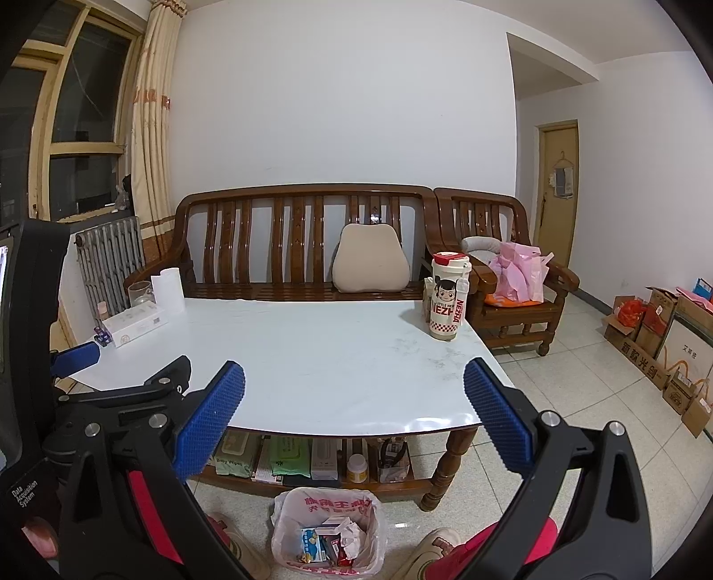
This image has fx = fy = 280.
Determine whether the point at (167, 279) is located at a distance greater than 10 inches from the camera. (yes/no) yes
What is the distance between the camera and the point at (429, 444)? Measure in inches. The camera is 33.9 inches from the point at (429, 444).
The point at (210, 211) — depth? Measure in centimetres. Close to 156.8 centimetres.
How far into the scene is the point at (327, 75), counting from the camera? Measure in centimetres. It's about 135.9 centimetres away.
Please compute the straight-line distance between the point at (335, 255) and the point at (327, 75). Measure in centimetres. That's roughly 119.3 centimetres.
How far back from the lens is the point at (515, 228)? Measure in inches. 62.9 inches or so.
